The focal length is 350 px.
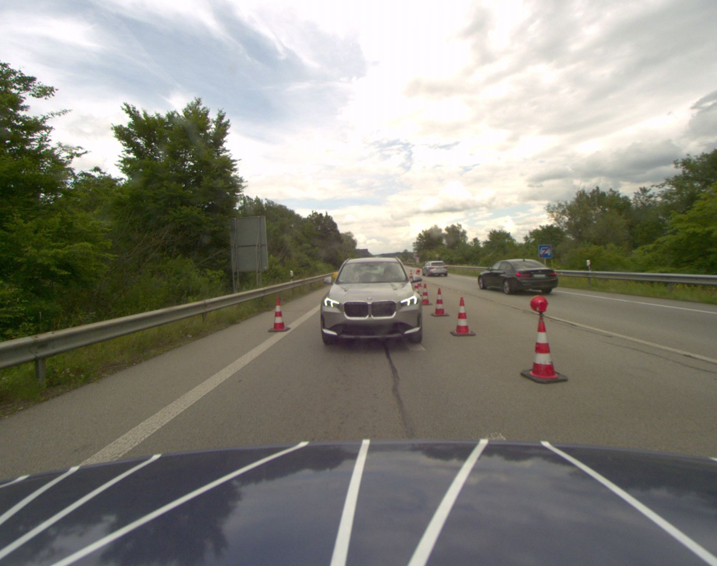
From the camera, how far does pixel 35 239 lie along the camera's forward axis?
21.6ft

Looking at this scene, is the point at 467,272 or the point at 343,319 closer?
the point at 343,319

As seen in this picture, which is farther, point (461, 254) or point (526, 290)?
point (461, 254)

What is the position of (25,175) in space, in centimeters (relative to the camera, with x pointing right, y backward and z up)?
(-659, -700, 215)

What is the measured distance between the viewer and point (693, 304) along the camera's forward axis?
33.4 ft

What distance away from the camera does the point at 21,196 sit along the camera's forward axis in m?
7.30

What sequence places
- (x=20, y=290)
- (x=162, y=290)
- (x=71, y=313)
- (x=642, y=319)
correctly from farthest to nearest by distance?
1. (x=162, y=290)
2. (x=642, y=319)
3. (x=71, y=313)
4. (x=20, y=290)

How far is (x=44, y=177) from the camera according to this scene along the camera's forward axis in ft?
24.1

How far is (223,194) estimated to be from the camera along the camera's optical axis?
48.0 ft

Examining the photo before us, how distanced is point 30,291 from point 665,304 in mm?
16452

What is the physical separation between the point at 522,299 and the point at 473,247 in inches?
2265

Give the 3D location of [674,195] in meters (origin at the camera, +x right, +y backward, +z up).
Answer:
(47.24, -50.22, 13.02)

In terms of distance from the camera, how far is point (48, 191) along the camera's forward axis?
733cm

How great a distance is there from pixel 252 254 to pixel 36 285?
28.1 ft

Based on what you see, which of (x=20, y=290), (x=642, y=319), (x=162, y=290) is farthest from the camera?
(x=162, y=290)

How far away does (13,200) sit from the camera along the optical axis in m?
7.43

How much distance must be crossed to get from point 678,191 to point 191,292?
2613 inches

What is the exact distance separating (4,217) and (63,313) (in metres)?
2.11

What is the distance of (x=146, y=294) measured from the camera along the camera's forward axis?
33.6 feet

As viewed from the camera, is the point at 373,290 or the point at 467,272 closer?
the point at 373,290

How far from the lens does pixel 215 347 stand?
7.33m

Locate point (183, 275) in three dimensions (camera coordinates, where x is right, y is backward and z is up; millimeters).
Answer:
(-6005, -12147, 260)

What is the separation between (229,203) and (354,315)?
1170 centimetres
